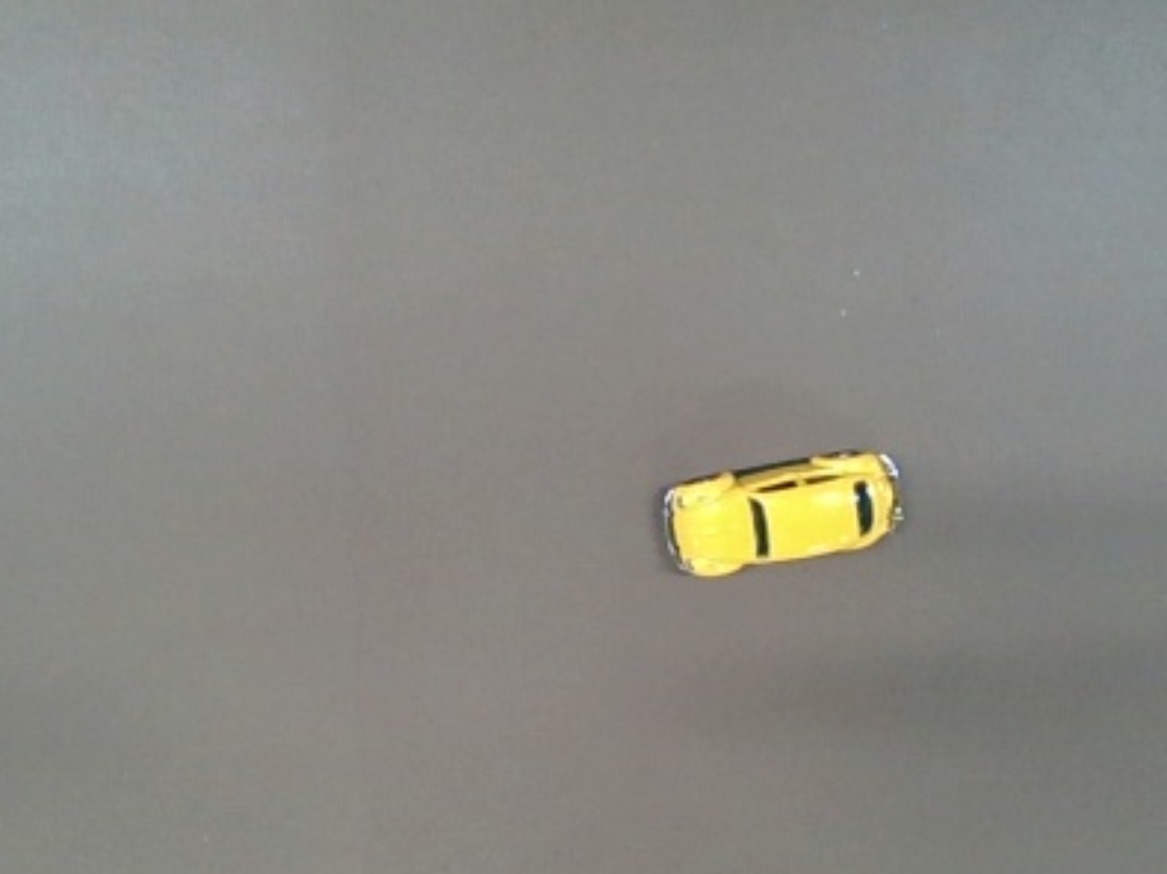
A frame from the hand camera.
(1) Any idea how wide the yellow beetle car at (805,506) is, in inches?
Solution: It's about 1.8 in across.
